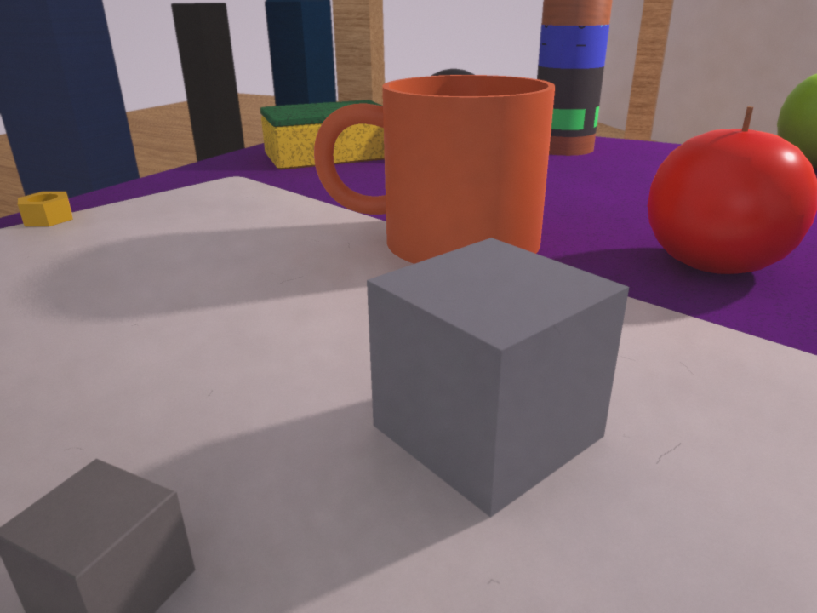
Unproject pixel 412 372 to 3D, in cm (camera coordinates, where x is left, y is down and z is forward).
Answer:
(-0.1, 1.8, 16.3)

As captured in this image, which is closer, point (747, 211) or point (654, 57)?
point (747, 211)

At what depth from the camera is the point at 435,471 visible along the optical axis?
0.17 metres

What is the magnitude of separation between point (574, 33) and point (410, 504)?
41.6cm

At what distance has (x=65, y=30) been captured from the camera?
5.079ft

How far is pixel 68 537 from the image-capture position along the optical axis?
0.12 metres

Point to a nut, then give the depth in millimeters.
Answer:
(45, 209), 354 millimeters

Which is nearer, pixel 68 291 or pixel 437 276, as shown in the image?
pixel 437 276

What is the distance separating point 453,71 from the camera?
1.557 ft

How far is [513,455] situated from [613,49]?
453.5cm

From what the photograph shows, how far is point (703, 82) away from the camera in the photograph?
3.37 metres

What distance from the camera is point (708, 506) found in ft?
0.52

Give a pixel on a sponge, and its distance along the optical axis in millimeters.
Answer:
[302,128], 462 millimeters

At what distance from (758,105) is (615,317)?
3472mm

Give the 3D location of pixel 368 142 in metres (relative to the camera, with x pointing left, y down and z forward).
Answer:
(0.032, -0.130, 0.485)

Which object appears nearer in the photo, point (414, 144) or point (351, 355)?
point (351, 355)

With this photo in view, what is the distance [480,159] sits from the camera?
27.0 centimetres

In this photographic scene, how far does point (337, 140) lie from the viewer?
47.6 centimetres

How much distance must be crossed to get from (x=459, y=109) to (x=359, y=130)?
0.761 feet
